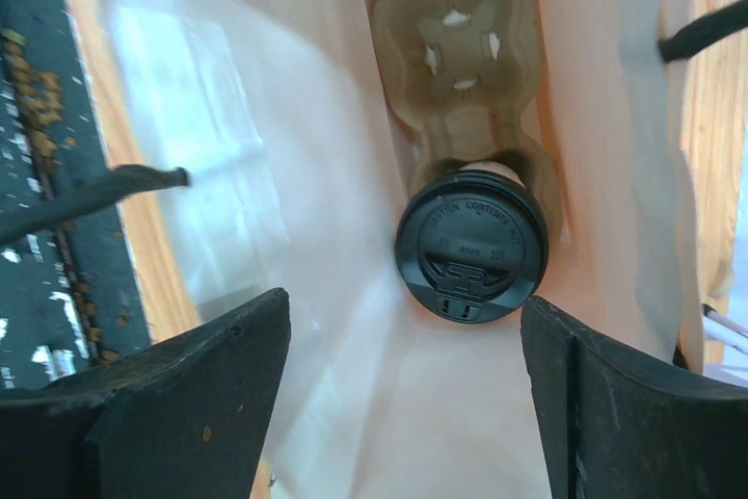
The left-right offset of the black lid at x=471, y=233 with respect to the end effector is 3.3 cm to the right.
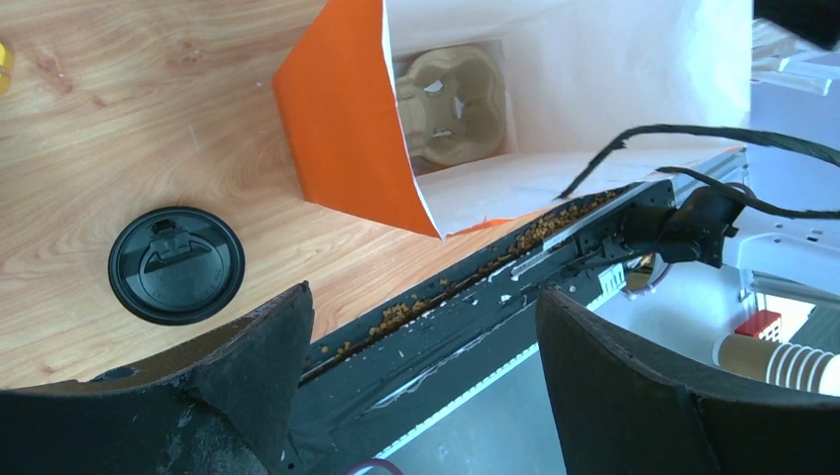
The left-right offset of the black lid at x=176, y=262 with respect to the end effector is 19.6 cm to the left.
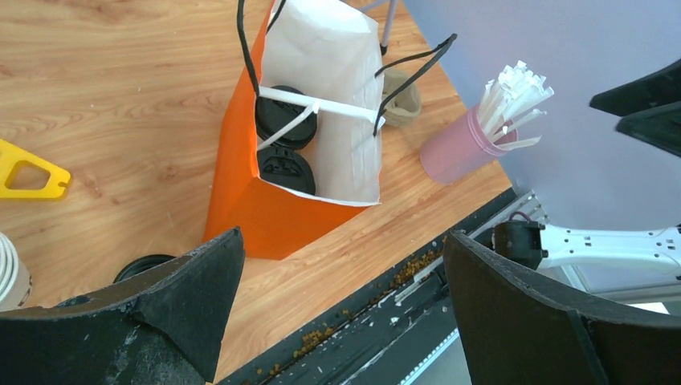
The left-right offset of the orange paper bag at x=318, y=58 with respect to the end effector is 3.4 cm to the left.
